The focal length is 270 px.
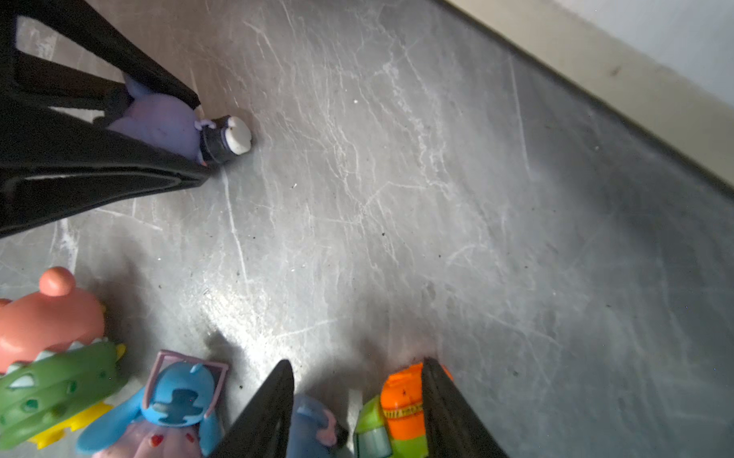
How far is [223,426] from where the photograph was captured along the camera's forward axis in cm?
13.2

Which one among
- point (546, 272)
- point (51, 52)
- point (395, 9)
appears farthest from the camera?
point (51, 52)

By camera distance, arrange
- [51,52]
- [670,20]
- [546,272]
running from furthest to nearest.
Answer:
[51,52]
[546,272]
[670,20]

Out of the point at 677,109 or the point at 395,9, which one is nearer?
the point at 677,109

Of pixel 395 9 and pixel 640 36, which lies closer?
pixel 640 36

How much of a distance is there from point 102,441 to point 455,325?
145 millimetres

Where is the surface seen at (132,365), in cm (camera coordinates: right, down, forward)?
(-12.3, 6.7, 14.0)

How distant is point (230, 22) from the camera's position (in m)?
0.154

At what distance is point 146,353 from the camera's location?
140mm

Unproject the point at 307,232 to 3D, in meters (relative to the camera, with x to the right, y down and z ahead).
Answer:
(-0.031, 0.001, 0.137)

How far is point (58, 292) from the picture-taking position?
117mm

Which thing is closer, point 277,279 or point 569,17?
point 569,17

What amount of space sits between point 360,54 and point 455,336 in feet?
0.464

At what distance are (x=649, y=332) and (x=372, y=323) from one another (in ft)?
0.374

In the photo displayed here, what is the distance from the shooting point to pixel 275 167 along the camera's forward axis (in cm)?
14.2

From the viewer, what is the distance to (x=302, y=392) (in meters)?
0.129

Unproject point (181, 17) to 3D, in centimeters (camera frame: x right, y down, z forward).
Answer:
(-11.6, -12.4, 15.9)

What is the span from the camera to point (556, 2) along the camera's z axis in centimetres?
6.9

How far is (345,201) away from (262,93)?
3.00 inches

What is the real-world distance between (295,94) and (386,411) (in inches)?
5.78

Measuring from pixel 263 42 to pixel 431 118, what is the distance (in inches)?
4.14

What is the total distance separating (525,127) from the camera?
13.0cm

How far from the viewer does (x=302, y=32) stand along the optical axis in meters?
0.148
